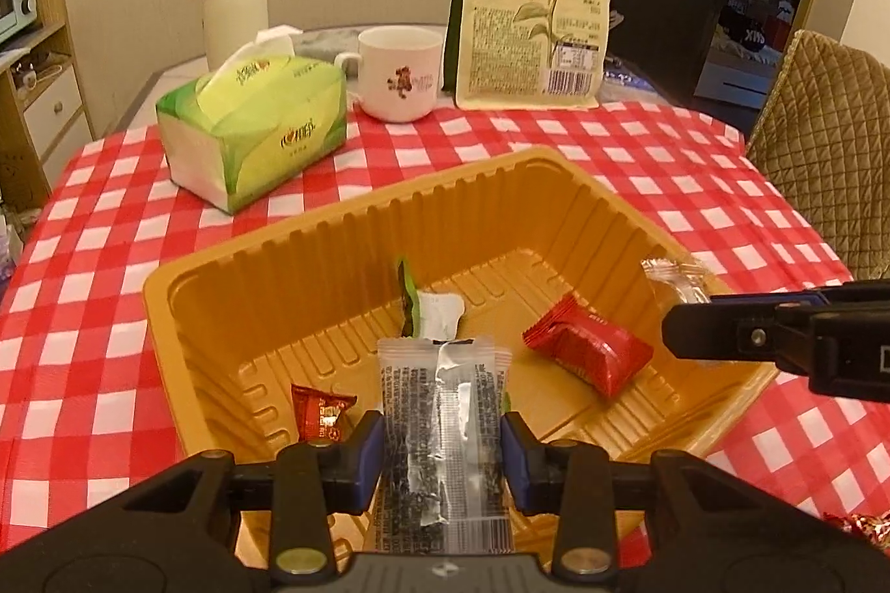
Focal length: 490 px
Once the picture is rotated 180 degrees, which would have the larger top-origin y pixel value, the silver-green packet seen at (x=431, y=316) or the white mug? The white mug
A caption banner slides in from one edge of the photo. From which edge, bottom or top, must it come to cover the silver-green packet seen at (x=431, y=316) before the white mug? Bottom
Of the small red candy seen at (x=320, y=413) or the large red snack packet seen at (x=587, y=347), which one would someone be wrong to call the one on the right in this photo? The small red candy
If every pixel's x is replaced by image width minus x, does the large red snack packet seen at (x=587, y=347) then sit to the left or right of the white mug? Left
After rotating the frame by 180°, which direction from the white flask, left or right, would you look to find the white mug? Left
